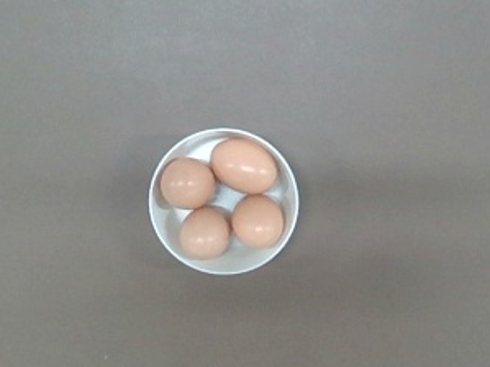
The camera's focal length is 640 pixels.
Prompt: Suppose the robot's fingers can barely span the bowl at [240, 258]. Would they span the brown egg at [243, 164]?
Response: yes

Prompt: Which would be easier to squeeze onto a nearly full shelf, the brown egg at [243, 164] or the bowl at [240, 258]?
Response: the brown egg

